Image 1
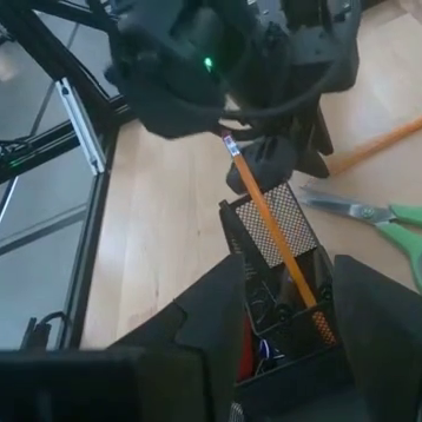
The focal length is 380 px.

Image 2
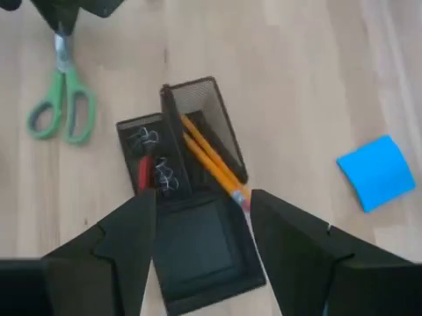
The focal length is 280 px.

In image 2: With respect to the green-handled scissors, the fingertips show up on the right side of the frame.
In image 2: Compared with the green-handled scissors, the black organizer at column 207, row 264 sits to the right in the photo.
